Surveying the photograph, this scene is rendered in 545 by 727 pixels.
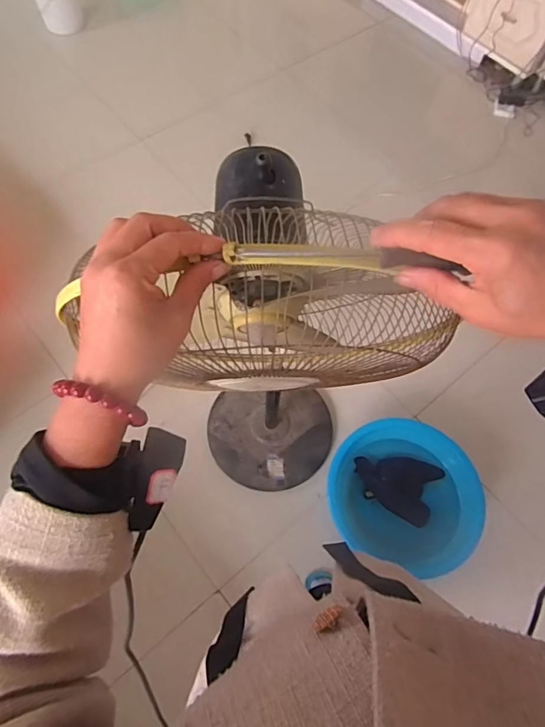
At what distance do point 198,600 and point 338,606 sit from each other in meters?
1.193

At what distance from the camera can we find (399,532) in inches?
55.54

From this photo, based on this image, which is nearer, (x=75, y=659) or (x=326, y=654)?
(x=326, y=654)

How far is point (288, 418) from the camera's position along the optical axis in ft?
4.957

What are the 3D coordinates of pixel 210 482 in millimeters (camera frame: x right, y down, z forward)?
(-186, 361, 1430)

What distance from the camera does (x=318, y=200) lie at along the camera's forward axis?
2.295 meters

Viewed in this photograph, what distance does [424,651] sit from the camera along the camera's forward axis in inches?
10.15

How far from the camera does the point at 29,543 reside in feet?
0.922

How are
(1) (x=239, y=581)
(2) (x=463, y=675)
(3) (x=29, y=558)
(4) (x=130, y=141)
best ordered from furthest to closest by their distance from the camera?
(4) (x=130, y=141) > (1) (x=239, y=581) > (3) (x=29, y=558) > (2) (x=463, y=675)

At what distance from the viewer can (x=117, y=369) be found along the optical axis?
0.288m

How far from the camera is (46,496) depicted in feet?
0.927

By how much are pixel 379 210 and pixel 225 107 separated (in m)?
0.831

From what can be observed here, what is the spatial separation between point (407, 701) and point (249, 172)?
1.560 feet

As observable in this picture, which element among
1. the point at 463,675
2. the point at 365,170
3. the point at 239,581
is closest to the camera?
the point at 463,675

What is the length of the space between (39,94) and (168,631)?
237.6cm

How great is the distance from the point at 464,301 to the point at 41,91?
2.667m

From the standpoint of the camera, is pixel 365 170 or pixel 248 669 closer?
pixel 248 669

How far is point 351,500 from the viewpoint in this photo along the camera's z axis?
143.5cm

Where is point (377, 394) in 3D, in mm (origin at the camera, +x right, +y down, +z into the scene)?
(356, 105, 1610)

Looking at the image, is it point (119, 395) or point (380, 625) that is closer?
point (380, 625)

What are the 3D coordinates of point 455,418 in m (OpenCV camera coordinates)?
(0.609, 0.184, 1.578)

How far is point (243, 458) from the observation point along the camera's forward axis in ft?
4.789

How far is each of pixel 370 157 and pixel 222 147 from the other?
27.81 inches
